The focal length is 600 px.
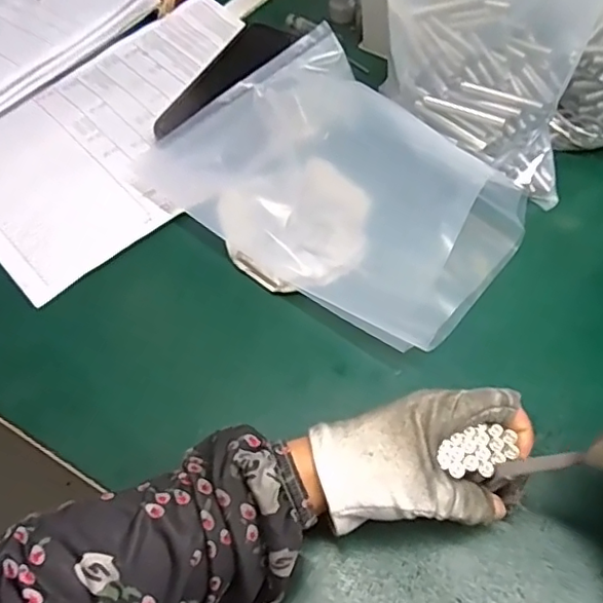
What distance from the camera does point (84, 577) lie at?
26.9cm

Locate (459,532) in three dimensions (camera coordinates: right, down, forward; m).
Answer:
(0.090, 0.131, 0.323)

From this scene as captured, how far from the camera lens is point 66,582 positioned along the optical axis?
26.7 cm

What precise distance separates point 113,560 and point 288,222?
0.255m

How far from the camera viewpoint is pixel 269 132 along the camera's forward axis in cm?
48.2

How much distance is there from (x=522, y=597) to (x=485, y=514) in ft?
0.176

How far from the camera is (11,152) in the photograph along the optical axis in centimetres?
54.0

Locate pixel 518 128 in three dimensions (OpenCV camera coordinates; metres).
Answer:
(0.154, -0.121, 0.421)

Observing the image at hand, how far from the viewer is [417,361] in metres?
0.389

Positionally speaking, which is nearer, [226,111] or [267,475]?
[267,475]

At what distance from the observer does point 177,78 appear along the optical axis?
0.570 metres

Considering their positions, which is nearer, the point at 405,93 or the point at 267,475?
the point at 267,475

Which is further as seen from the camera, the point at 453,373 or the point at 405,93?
the point at 405,93

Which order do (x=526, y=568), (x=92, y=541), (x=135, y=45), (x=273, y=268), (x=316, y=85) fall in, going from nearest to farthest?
1. (x=92, y=541)
2. (x=526, y=568)
3. (x=273, y=268)
4. (x=316, y=85)
5. (x=135, y=45)

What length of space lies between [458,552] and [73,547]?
19.4cm

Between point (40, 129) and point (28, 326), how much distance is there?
0.195 m

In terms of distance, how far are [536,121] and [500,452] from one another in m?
0.251

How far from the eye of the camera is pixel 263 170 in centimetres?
47.5

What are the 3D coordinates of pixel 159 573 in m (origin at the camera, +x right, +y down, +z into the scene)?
(-0.063, 0.124, 0.275)

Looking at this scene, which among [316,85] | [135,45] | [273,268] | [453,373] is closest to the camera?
[453,373]

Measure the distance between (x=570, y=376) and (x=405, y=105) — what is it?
22.8 cm

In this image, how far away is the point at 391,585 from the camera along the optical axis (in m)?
0.310

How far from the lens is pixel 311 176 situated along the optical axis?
0.459 m
